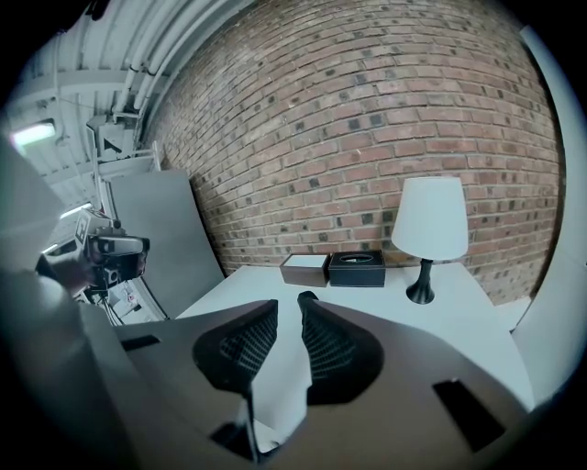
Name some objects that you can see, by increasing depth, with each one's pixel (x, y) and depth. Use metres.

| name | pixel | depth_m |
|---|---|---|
| black tissue box | [359, 269] | 0.455 |
| brown box | [317, 276] | 0.532 |

